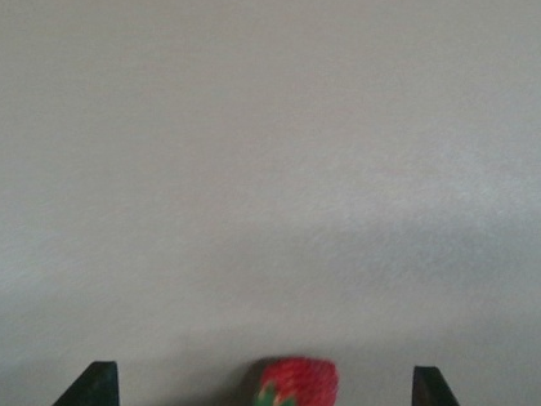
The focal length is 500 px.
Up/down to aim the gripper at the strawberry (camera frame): Down
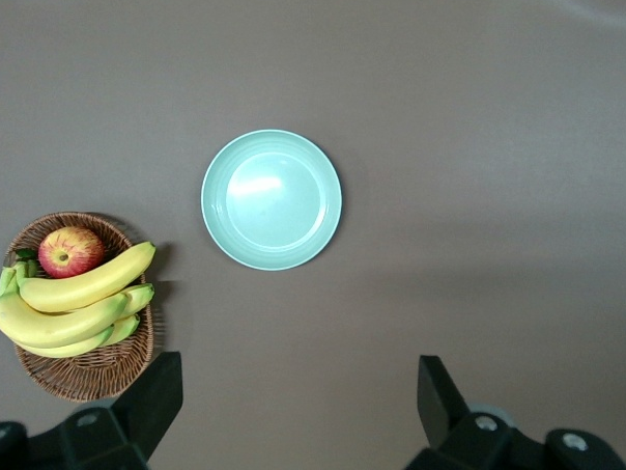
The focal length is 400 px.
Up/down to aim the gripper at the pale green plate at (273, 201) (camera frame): Up
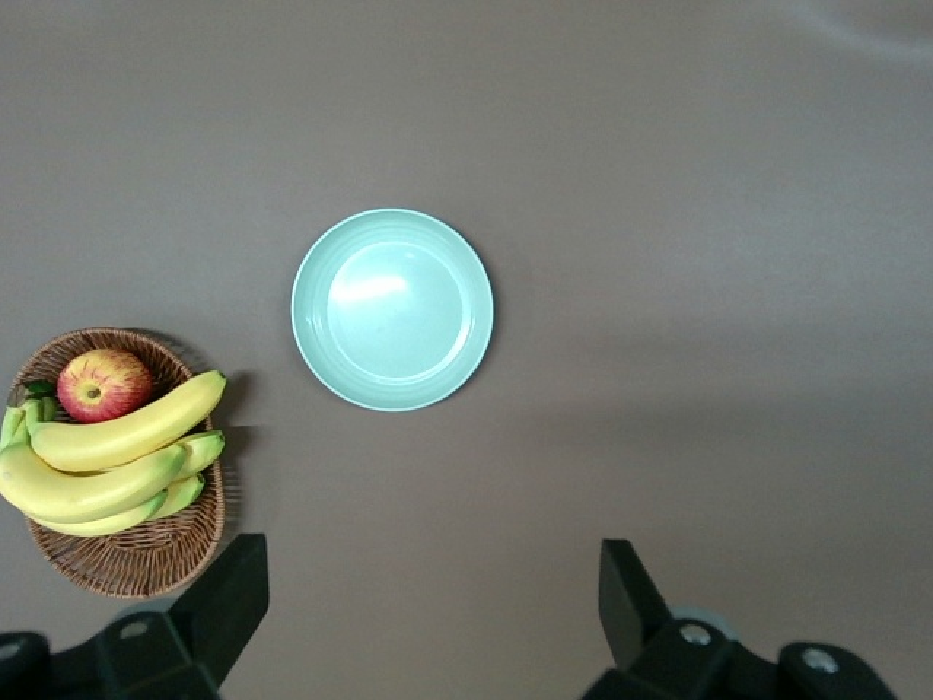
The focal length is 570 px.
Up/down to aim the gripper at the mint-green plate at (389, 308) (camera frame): Up
